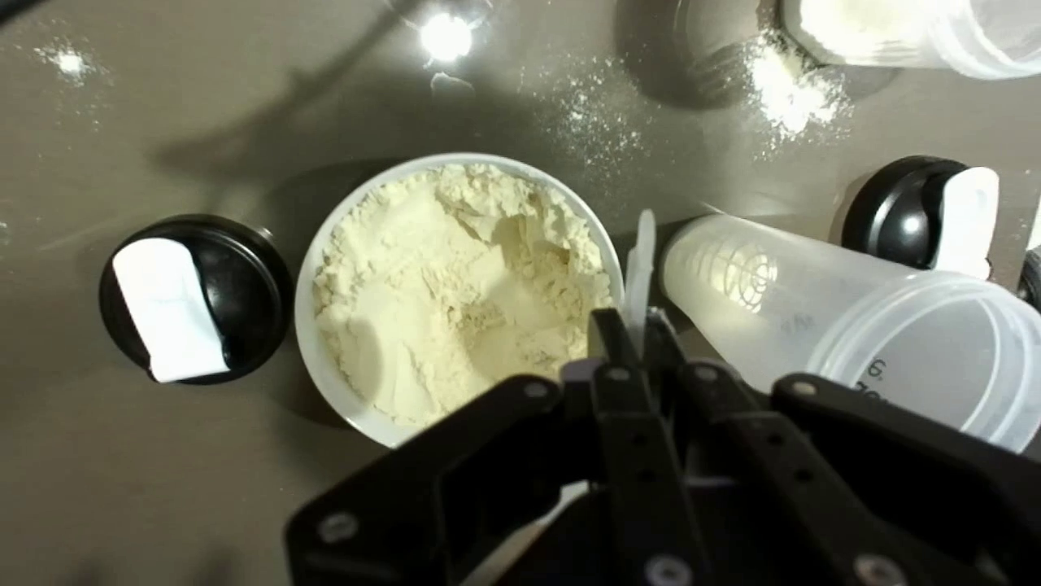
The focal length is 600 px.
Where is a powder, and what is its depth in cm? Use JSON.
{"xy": [460, 282], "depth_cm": 33.7}
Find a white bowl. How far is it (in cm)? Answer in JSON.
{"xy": [374, 424], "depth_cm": 30.8}
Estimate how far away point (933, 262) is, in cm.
37.1
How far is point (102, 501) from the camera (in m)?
0.368
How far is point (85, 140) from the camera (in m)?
0.305
